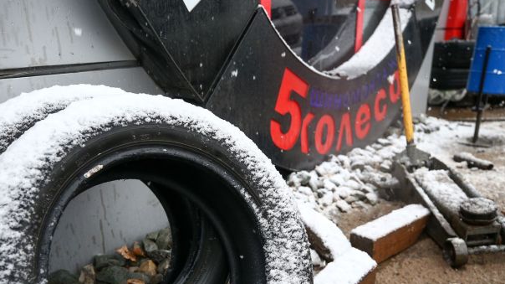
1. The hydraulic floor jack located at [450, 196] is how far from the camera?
1994 mm
